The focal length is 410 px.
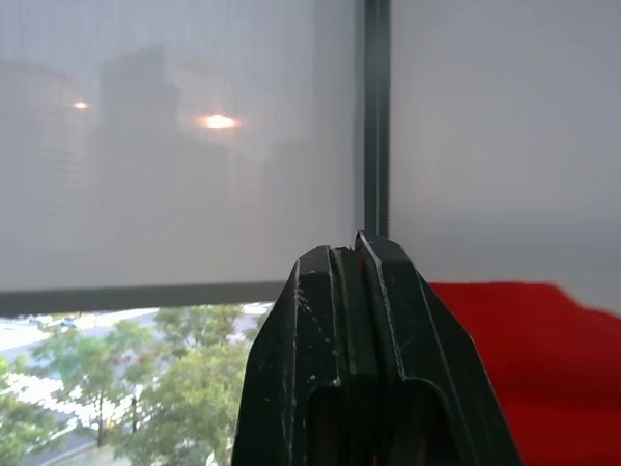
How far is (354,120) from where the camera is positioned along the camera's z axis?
710mm

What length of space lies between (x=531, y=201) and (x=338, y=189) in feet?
1.21

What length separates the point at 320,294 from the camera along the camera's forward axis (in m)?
0.07

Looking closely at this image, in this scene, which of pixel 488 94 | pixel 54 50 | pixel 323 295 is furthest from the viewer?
pixel 488 94

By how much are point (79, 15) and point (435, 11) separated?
579 millimetres

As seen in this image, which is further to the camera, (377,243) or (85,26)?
(85,26)

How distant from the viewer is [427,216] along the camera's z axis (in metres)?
0.75

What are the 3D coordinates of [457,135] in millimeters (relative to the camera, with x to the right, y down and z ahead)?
(270, -179, 747)

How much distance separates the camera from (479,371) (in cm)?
6.1

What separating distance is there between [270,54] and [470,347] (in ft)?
2.15

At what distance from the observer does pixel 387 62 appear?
0.73 metres

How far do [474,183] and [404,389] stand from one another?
0.76 m

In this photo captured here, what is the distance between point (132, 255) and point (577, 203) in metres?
0.79

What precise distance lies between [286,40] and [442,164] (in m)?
0.35

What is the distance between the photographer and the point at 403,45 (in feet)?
2.41

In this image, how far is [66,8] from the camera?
530 mm

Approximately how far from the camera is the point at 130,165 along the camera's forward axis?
0.58m

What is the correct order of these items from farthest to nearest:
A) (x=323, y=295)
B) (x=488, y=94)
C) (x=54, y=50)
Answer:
(x=488, y=94), (x=54, y=50), (x=323, y=295)

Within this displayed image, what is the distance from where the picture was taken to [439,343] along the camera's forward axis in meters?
0.06

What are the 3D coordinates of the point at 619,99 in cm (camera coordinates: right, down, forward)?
(58.1, -25.2, 76.1)

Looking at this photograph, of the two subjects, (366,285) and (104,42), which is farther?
(104,42)

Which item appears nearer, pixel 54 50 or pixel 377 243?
pixel 377 243

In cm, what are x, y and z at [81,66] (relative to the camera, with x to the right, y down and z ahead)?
(-31.0, -22.4, 54.5)
